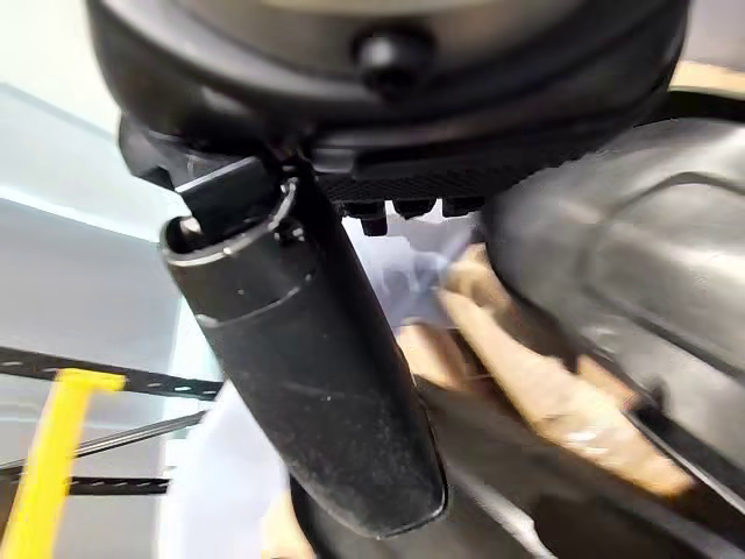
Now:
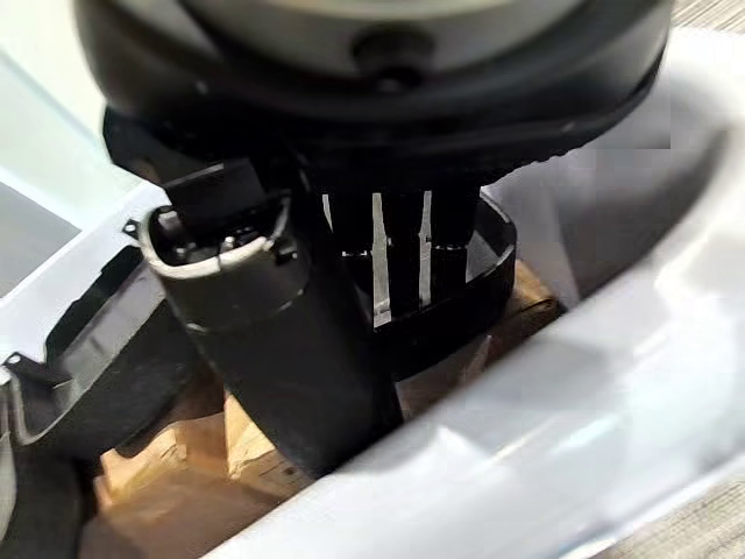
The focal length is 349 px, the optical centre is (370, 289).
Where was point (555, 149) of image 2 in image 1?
on the gripper
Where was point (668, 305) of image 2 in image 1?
out of view
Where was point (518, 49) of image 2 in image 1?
on the gripper
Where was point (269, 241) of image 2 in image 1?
moved
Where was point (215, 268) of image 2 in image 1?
moved
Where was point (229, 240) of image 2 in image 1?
moved
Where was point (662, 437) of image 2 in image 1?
out of view
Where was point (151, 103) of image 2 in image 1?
on the gripper
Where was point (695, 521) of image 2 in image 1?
out of view
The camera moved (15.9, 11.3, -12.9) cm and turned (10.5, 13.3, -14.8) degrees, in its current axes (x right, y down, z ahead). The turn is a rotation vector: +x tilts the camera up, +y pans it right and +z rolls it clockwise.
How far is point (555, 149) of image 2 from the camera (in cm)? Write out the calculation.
In image 1: it moves with the camera, so can't triangulate
Depth ~ 6.1 cm
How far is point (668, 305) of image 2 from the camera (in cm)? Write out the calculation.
In image 1: out of view, so can't triangulate
Depth ~ 7.0 cm
